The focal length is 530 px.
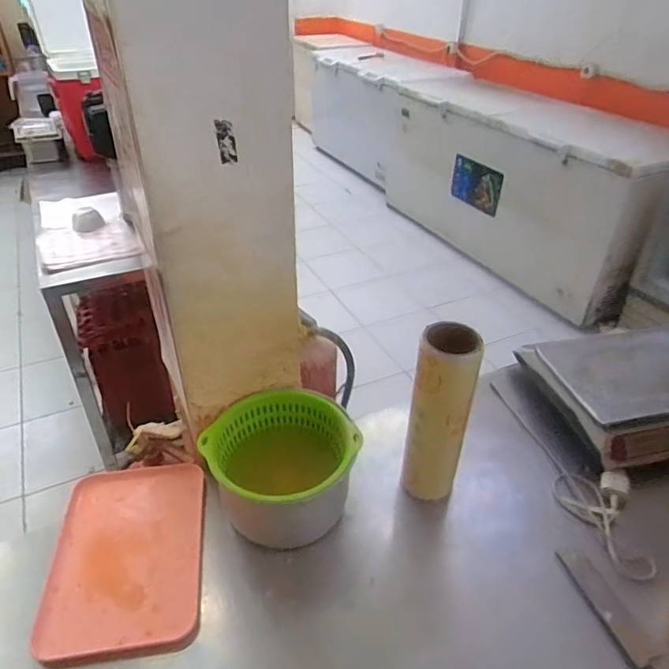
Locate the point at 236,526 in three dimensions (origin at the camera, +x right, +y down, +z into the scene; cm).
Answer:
(-16.0, 31.2, 86.3)

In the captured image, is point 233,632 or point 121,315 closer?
point 233,632

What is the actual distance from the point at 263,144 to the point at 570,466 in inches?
32.04

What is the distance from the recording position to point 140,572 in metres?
0.809

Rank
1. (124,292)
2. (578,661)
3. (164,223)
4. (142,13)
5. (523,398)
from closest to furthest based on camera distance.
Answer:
(142,13), (164,223), (578,661), (523,398), (124,292)

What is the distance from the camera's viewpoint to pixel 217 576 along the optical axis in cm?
80.8

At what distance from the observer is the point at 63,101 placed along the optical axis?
2.353 meters

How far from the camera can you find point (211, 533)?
2.807 feet

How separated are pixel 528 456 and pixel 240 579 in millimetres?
594

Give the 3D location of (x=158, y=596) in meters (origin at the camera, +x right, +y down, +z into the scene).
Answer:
(-0.259, 0.385, 0.779)

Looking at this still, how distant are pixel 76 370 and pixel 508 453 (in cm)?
126.6

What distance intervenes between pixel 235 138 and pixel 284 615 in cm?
66.6

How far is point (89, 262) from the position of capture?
1.584 metres

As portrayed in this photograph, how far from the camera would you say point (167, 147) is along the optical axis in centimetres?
64.9

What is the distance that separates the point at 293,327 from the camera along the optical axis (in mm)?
887

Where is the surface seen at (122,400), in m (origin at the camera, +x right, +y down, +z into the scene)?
(-0.746, 0.232, 1.870)

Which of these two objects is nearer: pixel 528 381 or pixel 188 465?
pixel 188 465

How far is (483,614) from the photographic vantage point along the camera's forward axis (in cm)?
83.3

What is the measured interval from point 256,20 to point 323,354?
2.052 ft

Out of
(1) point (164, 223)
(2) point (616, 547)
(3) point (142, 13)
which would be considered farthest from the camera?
(2) point (616, 547)

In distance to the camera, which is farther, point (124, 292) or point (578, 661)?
point (124, 292)

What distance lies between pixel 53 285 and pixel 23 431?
96.8cm

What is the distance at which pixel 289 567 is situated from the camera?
821mm
